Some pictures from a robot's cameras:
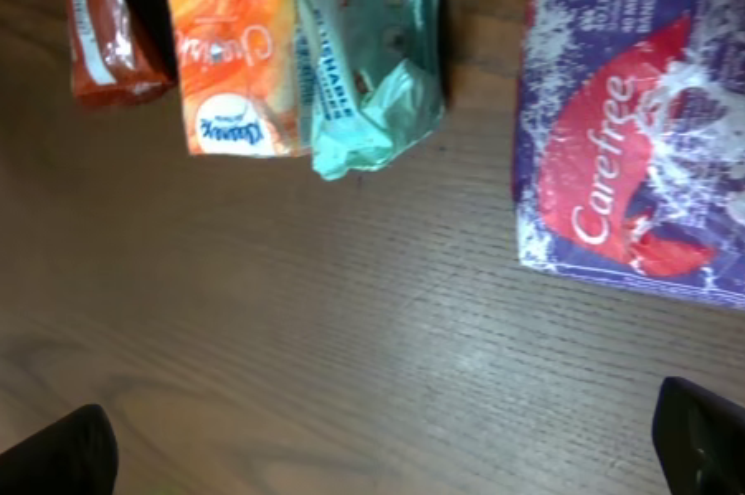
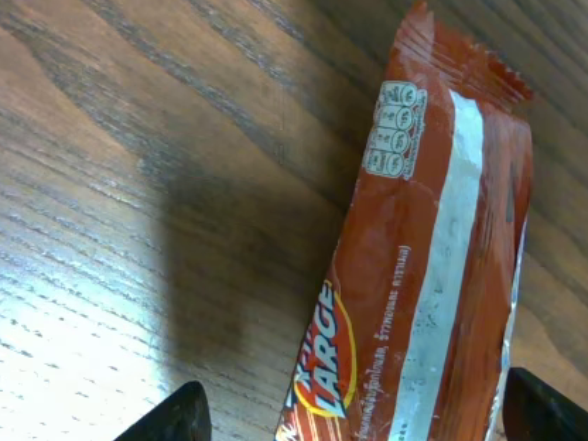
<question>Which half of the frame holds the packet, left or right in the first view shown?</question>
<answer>left</answer>
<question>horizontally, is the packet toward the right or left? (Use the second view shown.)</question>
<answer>right</answer>
